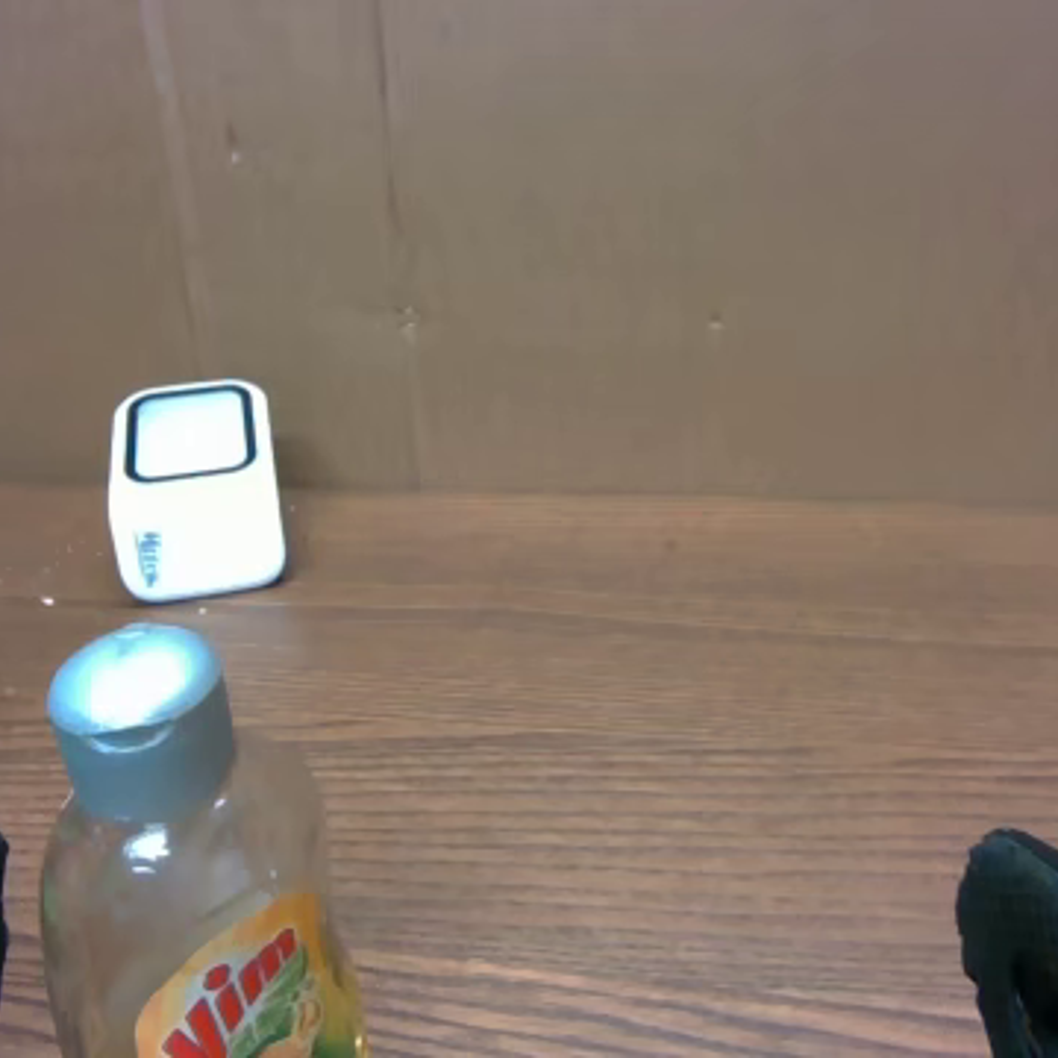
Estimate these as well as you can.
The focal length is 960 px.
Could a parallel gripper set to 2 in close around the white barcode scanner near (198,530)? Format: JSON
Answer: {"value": false}
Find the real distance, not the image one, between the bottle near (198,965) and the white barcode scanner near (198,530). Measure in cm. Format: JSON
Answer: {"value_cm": 35.9}
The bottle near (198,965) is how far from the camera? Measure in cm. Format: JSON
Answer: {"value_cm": 17.8}
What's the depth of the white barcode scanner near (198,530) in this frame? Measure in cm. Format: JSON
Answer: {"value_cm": 51.1}
